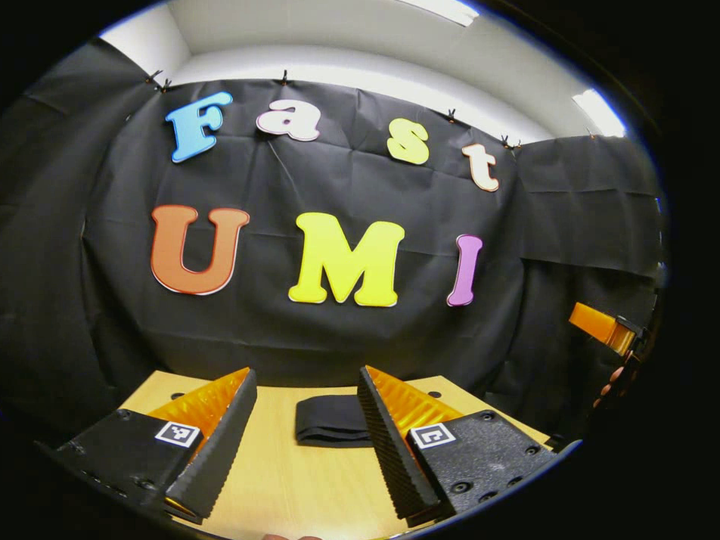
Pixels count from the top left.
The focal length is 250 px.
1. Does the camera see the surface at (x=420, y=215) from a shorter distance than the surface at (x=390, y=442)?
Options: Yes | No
No
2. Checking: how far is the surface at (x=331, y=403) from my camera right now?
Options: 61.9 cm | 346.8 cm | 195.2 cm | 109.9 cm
61.9 cm
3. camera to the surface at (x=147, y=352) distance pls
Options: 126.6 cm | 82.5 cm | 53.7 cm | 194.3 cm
53.7 cm
